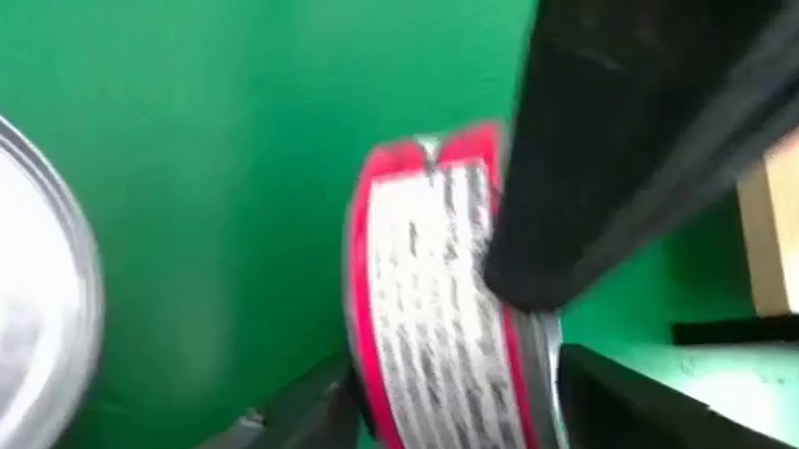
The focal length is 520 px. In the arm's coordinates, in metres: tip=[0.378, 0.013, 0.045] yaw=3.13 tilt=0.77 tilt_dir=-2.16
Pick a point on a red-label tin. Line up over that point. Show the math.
Red-label tin: at (443, 310)
Spot straight below the gripper: (454, 371)
Error right in the image ≈ -0.014 m
Error up in the image ≈ 0.009 m
Image right, in the arm's axes = (cos(yaw), sin(yaw)) = (cos(3.13), sin(3.13)) = (-1.000, 0.012)
Image up, in the arm's axes = (-sin(yaw), cos(yaw)) = (-0.012, -1.000)
Move = error right × image right + error up × image up = -0.014 × (-1.000, 0.012) + 0.009 × (-0.012, -1.000) = (0.014, -0.009) m
Goal = tip + move = (0.378, 0.013) + (0.014, -0.009) = (0.392, 0.004) m
Length of the move = √(0.014² + (-0.009)²) = 0.017 m
Lined up before moving (within 0.02 m)? 0.017 < 0.02, so yes
